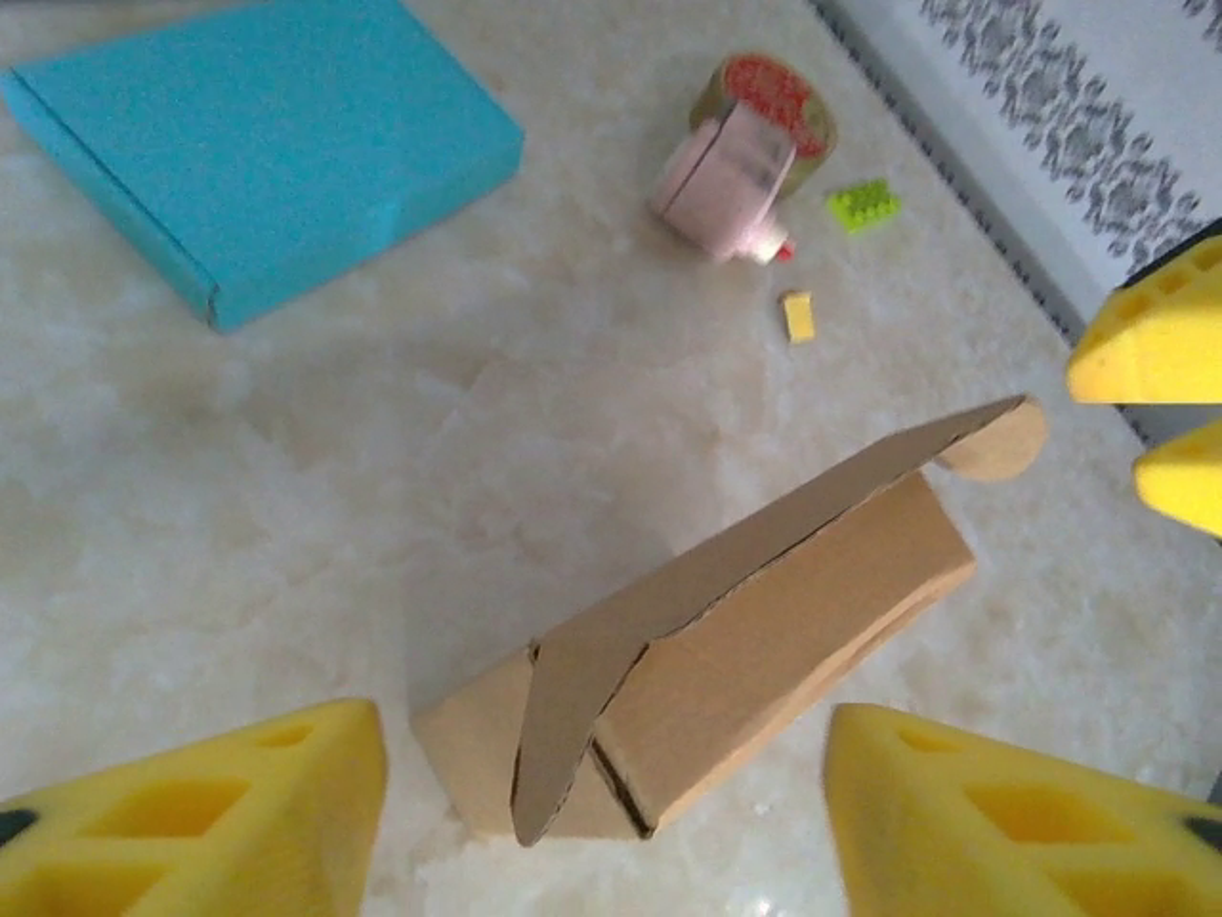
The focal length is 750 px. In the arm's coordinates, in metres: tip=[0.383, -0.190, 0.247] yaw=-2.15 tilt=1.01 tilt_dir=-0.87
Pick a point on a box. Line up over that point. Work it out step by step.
Box: at (829, 562)
Spot straight below the gripper: (345, 822)
Offset right in the picture ≈ 0.102 m
Offset up in the picture ≈ 0.065 m
Picture right, in the arm's axes = (cos(yaw), sin(yaw)) = (cos(-2.15), sin(-2.15)) = (-0.547, -0.837)
Picture up, in the arm's axes = (-sin(yaw), cos(yaw)) = (0.837, -0.547)
Move = offset right × picture right + offset up × picture up = 0.102 × (-0.547, -0.837) + 0.065 × (0.837, -0.547) = (-0.001, -0.121) m
New position = tip + move = (0.383, -0.190) + (-0.001, -0.121) = (0.382, -0.311) m
Distance to move = √((-0.001)² + (-0.121)²) = 0.121 m
Lined up before the move (within 0.02 m)? 0.121 ≥ 0.02, so no
